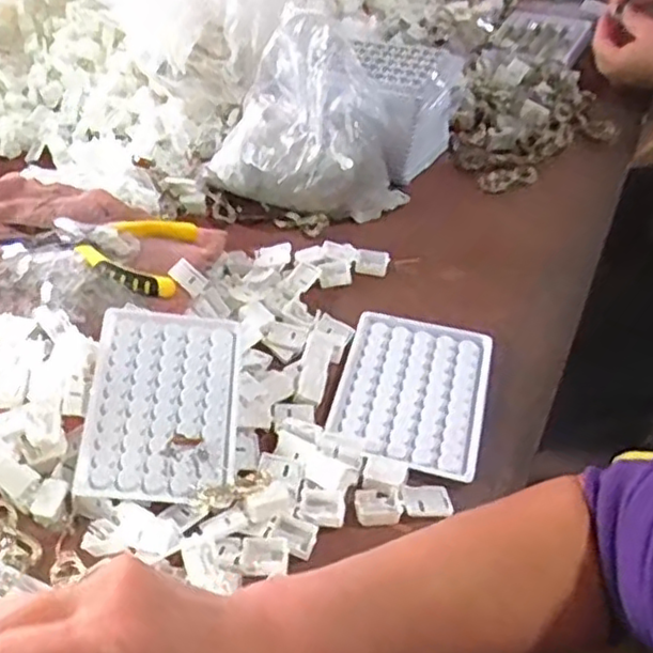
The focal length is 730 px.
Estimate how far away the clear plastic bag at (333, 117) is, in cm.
67.8
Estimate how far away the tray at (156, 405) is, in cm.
46.8
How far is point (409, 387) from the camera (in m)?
0.491
